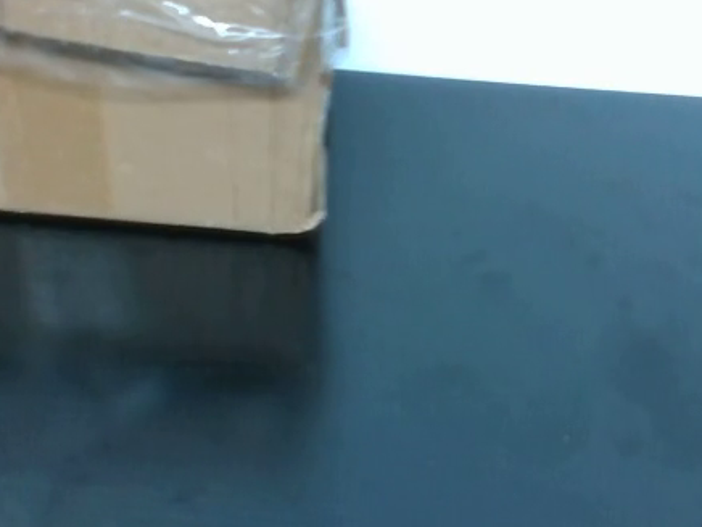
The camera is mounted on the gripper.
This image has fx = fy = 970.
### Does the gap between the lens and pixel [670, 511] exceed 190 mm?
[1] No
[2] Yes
2

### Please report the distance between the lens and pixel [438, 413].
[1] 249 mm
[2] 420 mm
2

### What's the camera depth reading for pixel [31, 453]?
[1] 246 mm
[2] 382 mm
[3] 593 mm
2

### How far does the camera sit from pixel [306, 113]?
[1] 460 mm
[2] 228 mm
1

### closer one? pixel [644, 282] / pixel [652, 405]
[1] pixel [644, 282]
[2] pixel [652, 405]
2

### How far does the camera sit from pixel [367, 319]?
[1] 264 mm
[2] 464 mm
2

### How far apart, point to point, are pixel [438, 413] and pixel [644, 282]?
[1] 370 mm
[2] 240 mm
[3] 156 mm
3

